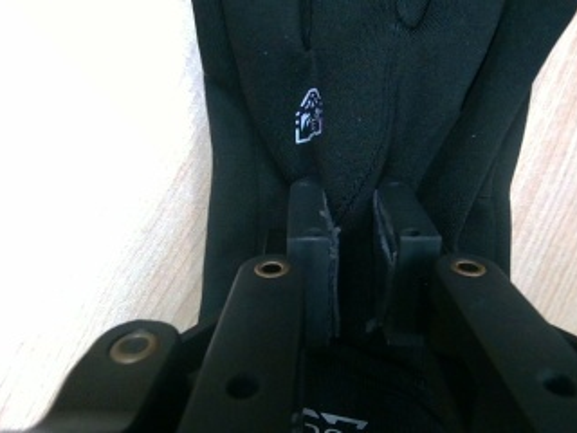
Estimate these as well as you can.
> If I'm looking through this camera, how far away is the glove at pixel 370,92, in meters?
around 0.096 meters
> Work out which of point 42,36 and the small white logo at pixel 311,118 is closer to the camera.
the small white logo at pixel 311,118
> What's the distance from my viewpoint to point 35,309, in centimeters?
around 11.8 centimeters
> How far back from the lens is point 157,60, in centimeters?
around 12.2 centimeters
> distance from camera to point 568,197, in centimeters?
around 12.6 centimeters
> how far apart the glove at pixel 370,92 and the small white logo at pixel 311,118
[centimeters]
around 1.6 centimeters
